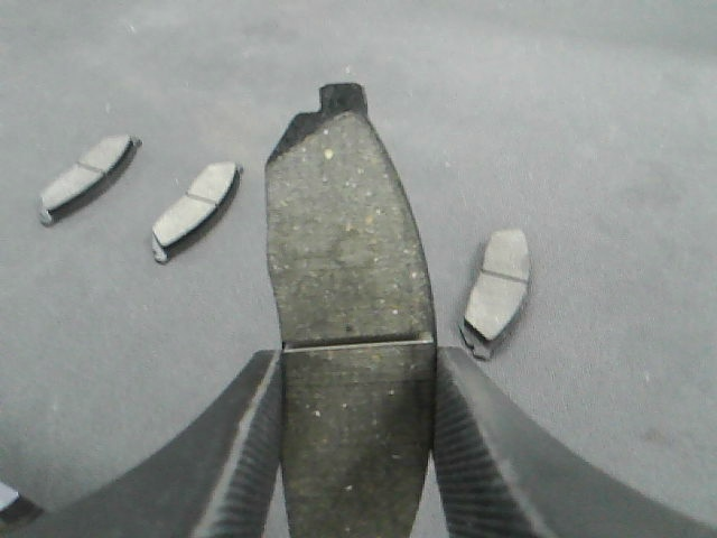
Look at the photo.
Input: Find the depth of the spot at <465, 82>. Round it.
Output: Approximately 57 centimetres.
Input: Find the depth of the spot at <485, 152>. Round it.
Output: Approximately 50 centimetres.
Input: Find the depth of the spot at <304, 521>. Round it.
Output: Approximately 12 centimetres.
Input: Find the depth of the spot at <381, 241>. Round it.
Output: Approximately 12 centimetres.
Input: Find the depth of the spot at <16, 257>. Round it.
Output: Approximately 44 centimetres.
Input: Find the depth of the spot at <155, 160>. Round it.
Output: Approximately 51 centimetres.
